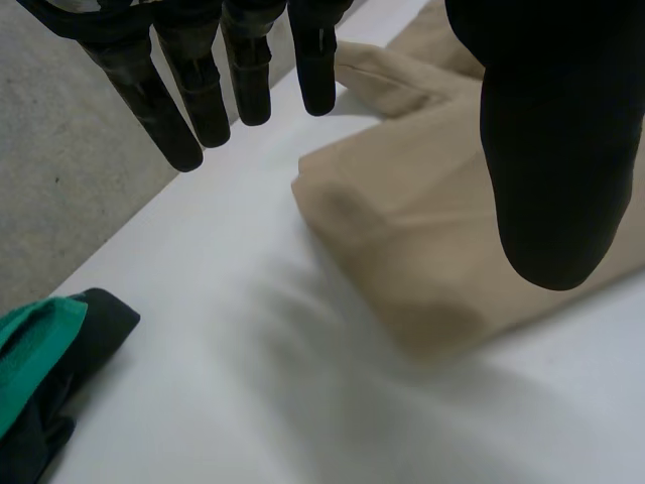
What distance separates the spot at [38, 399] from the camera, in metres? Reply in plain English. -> Relative to the camera, the spot at [38, 399] sits at a depth of 0.270 m.
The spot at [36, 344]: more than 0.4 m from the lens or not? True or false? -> false
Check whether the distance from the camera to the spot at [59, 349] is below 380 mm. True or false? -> true
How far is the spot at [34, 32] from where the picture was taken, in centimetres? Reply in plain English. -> The spot at [34, 32] appears at a camera distance of 46.5 cm.
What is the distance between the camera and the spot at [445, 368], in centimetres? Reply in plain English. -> The camera is separated from the spot at [445, 368] by 18.5 cm.
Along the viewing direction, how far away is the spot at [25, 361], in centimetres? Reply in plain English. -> Along the camera's viewing axis, the spot at [25, 361] is 24.3 cm out.
